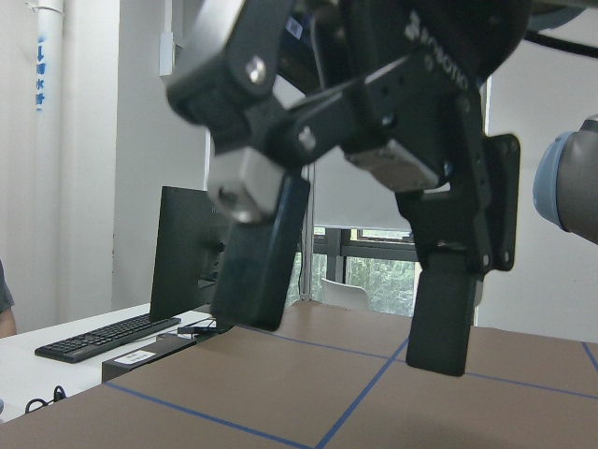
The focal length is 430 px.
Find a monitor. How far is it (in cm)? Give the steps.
Pixel: (192, 226)
Opposite edges: (185, 310), (197, 190)
Size in pixels = √((197 - 185)² + (310 - 190)²) = 121 px
Real size ≈ 30.7 cm
Depth = focal length × real size / size in pixels = 430 × 30.7 / 121 = 109.1 cm
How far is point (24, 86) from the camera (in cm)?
226.2
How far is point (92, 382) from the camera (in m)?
0.96
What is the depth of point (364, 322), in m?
1.19
